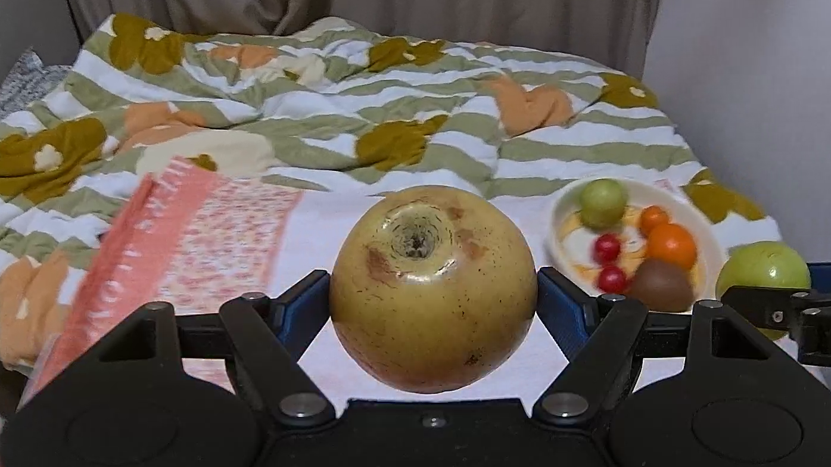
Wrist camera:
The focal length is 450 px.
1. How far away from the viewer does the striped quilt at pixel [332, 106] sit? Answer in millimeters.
The camera is 939 mm from the striped quilt at pixel [332, 106].
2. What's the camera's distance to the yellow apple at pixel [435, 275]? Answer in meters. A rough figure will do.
Roughly 0.12 m from the viewpoint.
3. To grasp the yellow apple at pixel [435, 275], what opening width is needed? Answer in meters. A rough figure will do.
About 0.06 m across.
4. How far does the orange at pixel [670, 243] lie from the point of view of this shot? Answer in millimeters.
378 mm.
